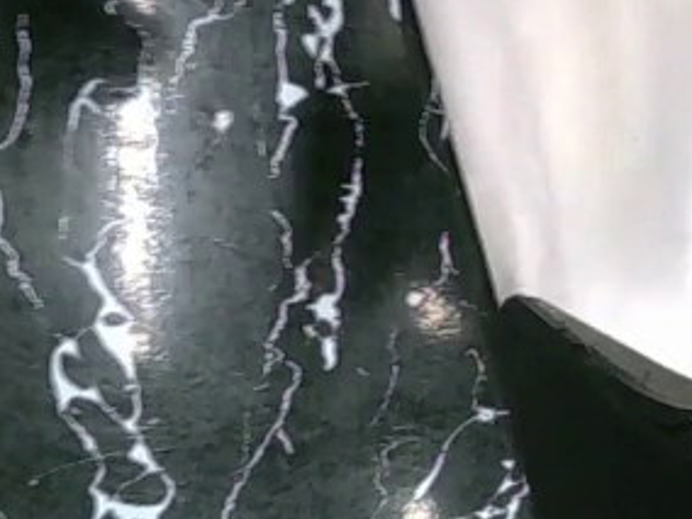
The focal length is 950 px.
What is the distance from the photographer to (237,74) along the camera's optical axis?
25.9cm

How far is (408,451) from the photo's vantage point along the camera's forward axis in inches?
13.19

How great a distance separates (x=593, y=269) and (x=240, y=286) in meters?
0.123

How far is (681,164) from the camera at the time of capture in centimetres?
33.2

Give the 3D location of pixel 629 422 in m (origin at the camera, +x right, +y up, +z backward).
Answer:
(0.030, -0.017, -0.107)

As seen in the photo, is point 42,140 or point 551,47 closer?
point 42,140

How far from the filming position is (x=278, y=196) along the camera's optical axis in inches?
10.96

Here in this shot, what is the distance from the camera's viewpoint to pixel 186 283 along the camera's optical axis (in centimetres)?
27.7

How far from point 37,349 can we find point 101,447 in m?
0.040

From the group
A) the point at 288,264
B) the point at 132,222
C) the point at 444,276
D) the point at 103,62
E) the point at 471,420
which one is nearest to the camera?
the point at 103,62

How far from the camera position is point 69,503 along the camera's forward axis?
29.0 cm

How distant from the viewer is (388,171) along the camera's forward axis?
290mm

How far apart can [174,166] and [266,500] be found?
12.2cm

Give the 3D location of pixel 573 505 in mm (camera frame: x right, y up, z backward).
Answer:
(28, -31, -124)

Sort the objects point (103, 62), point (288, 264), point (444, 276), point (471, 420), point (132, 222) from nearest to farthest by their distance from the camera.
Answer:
point (103, 62), point (132, 222), point (288, 264), point (444, 276), point (471, 420)

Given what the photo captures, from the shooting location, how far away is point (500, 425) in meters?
0.347

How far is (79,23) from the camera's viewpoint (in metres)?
0.237

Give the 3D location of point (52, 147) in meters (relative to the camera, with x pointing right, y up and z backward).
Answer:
(-0.079, 0.030, -0.246)

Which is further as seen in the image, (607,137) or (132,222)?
(607,137)

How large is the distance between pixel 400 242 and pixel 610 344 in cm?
17.7

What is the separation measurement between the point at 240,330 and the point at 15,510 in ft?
0.287

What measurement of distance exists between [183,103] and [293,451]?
0.124 m

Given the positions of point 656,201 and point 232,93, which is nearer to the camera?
point 232,93
